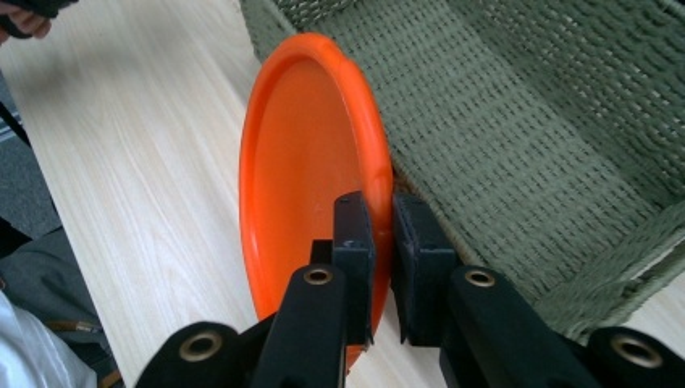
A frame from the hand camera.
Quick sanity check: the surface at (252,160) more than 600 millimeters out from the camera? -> Nope
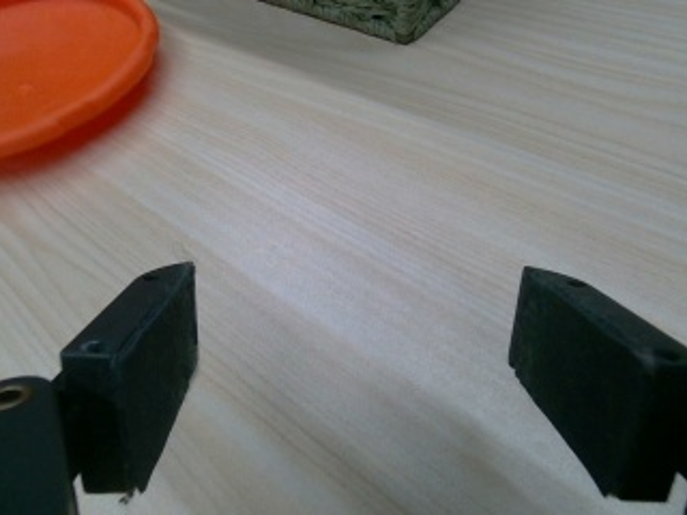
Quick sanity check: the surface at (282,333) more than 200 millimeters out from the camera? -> Nope
